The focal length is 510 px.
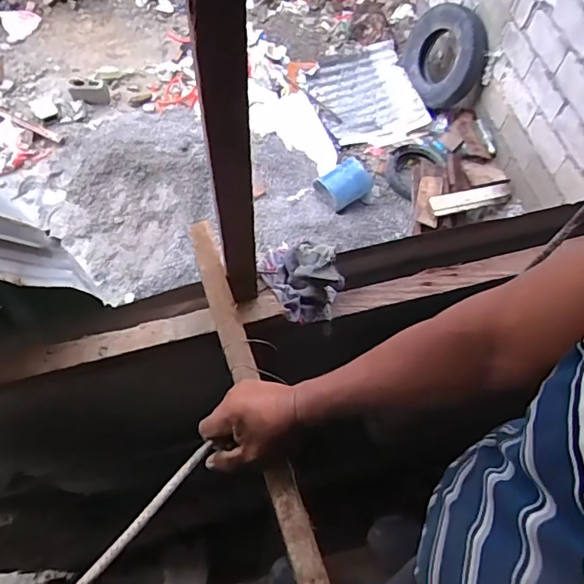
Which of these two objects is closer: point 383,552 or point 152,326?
point 152,326

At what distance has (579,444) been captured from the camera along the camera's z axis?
288 mm

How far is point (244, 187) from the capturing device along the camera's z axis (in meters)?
0.562

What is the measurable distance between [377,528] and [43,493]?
0.751 meters

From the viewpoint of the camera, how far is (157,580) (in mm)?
2060

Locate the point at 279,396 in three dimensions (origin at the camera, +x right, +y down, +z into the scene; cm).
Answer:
(-1.4, 11.9, 58.5)

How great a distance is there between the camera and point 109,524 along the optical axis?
1398 millimetres

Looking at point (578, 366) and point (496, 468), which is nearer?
point (578, 366)

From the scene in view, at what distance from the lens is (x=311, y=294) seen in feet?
2.738

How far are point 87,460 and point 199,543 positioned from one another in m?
0.898

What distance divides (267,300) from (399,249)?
29.4 cm

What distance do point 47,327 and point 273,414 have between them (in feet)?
2.102

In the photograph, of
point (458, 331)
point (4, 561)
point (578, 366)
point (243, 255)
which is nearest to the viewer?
point (578, 366)

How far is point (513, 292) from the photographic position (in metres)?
0.411

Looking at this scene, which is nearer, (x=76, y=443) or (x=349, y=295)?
(x=349, y=295)

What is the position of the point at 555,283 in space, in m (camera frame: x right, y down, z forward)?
(0.206, -0.006, 0.394)

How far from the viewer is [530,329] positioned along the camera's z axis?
16.16 inches

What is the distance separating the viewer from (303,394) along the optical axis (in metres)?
0.574

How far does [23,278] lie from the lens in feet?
2.021

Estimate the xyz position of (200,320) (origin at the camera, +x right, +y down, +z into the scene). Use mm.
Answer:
(-138, 43, 773)

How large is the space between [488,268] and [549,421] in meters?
0.609

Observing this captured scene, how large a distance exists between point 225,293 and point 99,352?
0.208 m

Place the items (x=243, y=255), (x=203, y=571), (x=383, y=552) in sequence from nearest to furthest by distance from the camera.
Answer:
(x=243, y=255)
(x=383, y=552)
(x=203, y=571)
